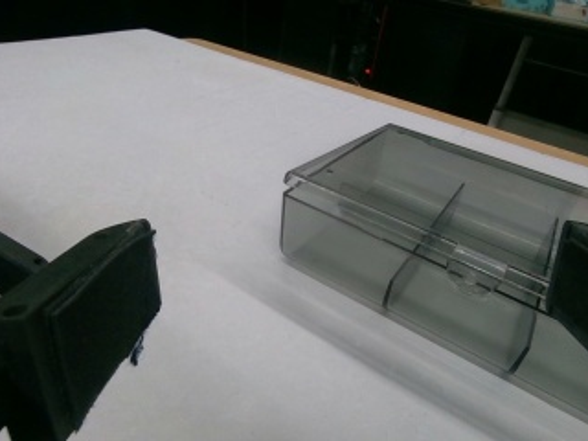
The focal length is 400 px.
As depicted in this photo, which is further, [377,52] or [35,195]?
[377,52]

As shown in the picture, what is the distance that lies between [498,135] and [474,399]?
394mm

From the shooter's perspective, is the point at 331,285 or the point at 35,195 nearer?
the point at 331,285

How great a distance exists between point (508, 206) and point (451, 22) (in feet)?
5.063

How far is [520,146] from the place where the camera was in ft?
1.431

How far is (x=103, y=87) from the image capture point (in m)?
0.410

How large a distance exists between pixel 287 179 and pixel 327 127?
212 millimetres

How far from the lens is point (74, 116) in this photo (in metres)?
0.345

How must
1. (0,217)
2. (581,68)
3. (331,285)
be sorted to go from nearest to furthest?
(331,285) → (0,217) → (581,68)

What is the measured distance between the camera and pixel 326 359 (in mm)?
169

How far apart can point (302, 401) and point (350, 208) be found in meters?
0.080

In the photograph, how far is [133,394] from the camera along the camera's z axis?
150 mm

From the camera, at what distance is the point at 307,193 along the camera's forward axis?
0.185 m

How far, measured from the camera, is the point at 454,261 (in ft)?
0.486

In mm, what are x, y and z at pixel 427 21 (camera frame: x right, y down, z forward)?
(532, -795, 1553)

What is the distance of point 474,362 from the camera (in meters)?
0.171

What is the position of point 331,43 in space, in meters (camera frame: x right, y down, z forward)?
(0.156, -0.724, 1.619)
